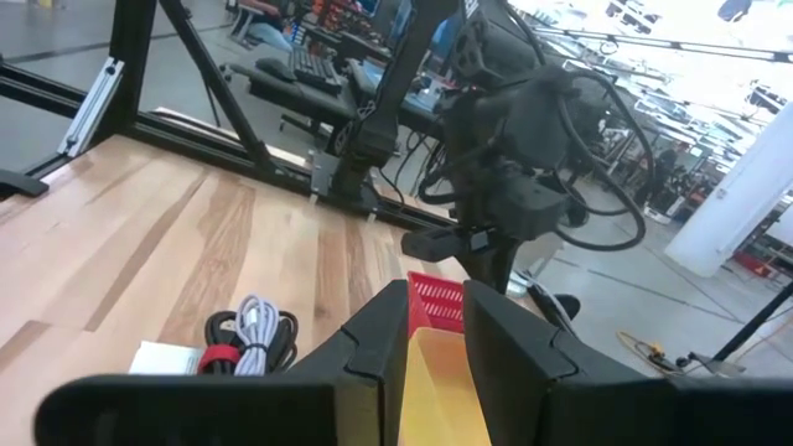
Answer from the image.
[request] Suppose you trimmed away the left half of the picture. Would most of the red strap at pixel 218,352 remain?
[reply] no
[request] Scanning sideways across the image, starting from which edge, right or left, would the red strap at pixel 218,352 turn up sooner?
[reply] left
